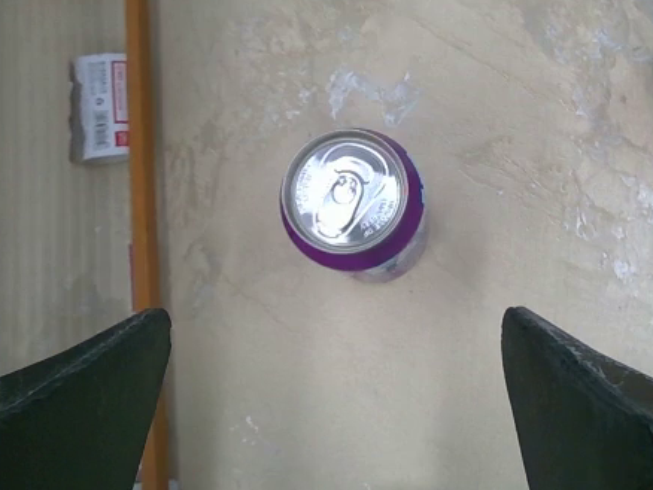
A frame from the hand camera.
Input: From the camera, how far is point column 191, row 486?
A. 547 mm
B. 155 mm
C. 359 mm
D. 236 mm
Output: C. 359 mm
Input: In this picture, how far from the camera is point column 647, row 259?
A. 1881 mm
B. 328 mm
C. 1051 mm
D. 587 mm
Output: B. 328 mm
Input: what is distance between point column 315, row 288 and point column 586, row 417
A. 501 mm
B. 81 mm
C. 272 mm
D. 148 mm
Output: C. 272 mm
